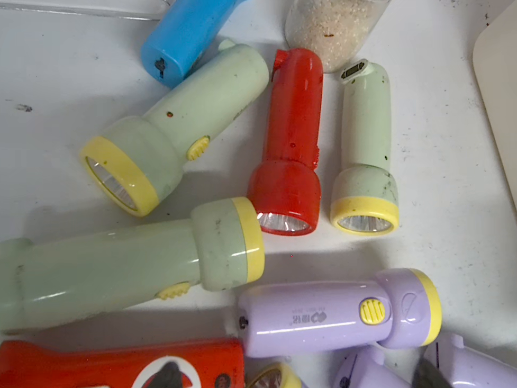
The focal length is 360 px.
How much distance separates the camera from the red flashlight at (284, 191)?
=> About 20.4 cm.
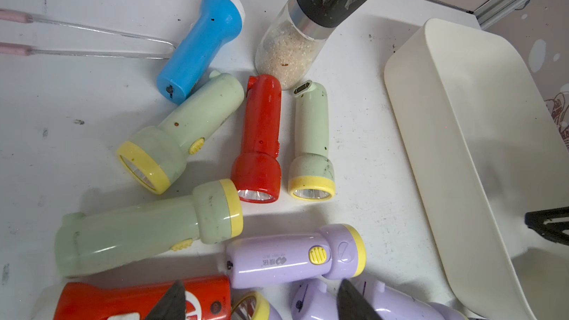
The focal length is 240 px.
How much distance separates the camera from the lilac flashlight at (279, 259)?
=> About 18.7 cm.
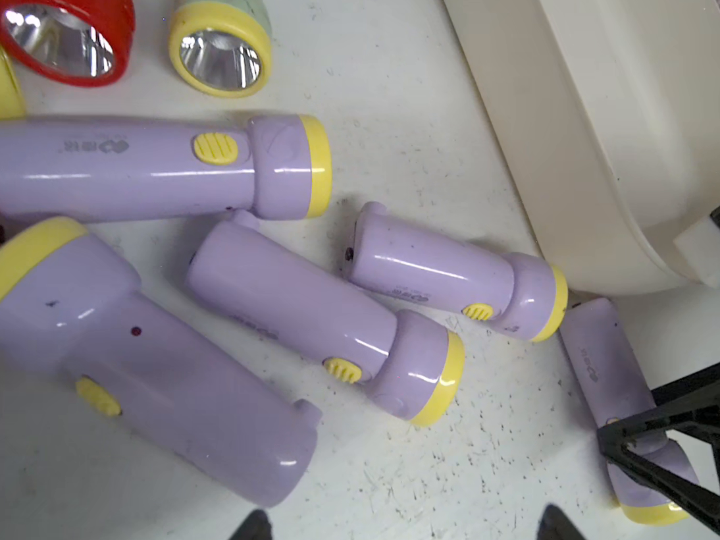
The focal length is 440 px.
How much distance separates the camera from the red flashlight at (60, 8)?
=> About 16.2 cm.
